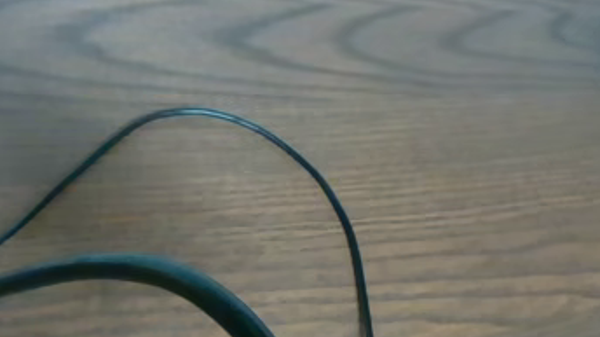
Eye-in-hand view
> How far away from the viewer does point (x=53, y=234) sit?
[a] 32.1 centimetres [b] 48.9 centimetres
a
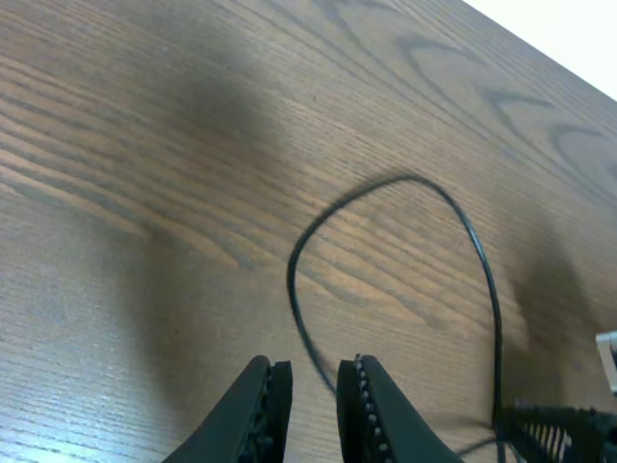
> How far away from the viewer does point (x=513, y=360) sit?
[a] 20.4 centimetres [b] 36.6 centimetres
b
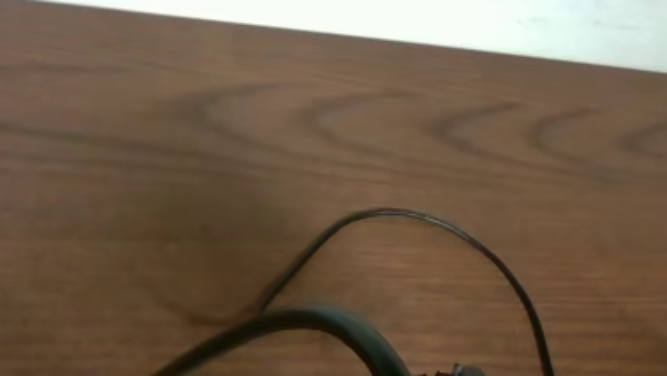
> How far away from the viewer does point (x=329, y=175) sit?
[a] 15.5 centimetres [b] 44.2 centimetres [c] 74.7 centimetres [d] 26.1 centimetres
b
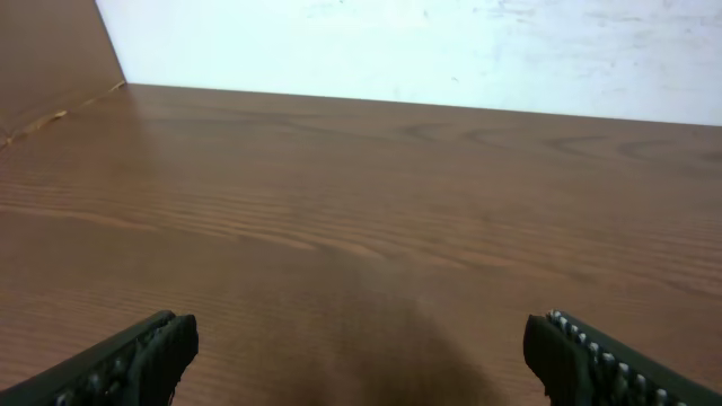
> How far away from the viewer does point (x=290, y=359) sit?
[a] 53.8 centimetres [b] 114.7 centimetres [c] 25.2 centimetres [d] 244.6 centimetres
c
